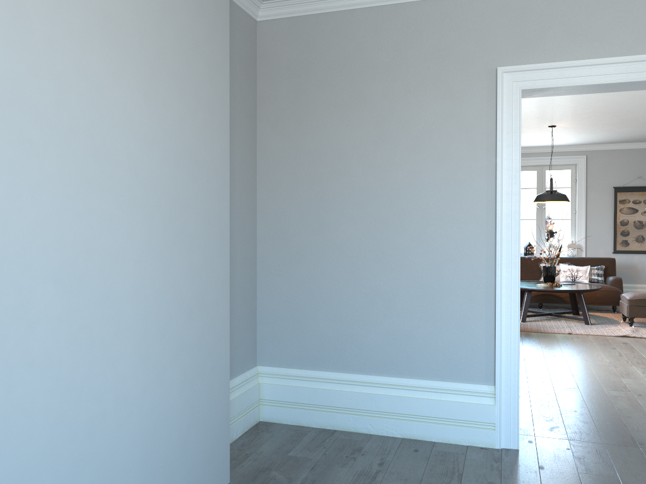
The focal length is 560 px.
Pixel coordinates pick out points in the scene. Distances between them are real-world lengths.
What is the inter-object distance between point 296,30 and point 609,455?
316cm

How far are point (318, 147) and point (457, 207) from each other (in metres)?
0.96

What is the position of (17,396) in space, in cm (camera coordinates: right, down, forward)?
(-86, 45, 158)

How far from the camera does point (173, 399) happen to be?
91.3 inches

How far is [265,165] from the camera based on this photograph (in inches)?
146

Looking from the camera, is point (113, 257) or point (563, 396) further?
point (563, 396)

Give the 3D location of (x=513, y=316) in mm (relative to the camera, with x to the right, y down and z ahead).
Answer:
(1095, 448, 3220)

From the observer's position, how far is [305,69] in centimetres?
361

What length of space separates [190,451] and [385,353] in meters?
1.43

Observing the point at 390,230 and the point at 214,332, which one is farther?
the point at 390,230

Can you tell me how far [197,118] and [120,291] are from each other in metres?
0.88

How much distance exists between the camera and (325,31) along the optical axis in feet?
11.7

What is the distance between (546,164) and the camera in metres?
9.90

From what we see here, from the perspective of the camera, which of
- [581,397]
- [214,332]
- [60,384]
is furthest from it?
[581,397]

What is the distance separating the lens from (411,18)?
11.1 ft

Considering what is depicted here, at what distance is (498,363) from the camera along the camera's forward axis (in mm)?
3224

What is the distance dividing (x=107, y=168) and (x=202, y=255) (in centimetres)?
71

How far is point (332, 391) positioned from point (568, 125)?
19.7 feet

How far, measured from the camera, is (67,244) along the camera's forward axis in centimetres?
176

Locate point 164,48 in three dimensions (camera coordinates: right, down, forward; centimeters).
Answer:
(-64, -76, 224)

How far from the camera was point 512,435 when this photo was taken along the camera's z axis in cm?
323

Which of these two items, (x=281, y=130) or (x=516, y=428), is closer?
(x=516, y=428)

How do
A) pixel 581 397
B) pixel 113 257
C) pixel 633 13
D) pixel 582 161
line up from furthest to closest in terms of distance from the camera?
pixel 582 161
pixel 581 397
pixel 633 13
pixel 113 257
